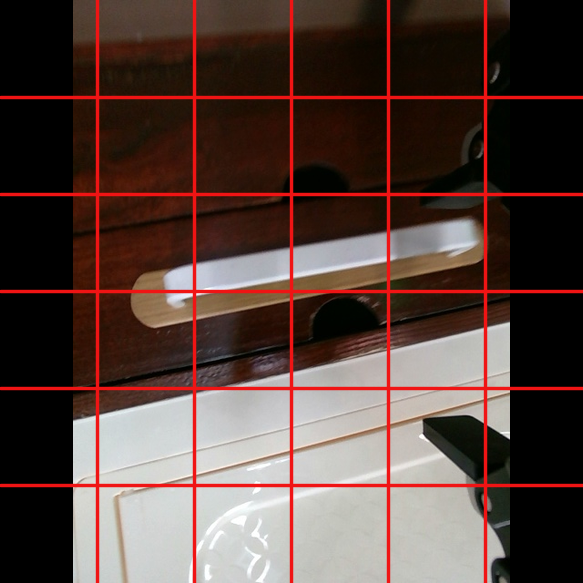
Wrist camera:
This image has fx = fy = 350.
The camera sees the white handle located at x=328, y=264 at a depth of 17 centimeters.
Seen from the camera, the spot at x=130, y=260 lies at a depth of 19 centimeters.
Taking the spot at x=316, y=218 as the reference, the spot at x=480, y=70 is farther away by 4 centimeters.
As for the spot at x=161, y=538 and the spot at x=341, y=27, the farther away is the spot at x=341, y=27.
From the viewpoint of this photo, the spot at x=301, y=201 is 21 centimeters away.
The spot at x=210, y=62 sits 21 centimeters from the camera.
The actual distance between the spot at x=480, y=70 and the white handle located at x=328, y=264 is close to 19 centimeters.
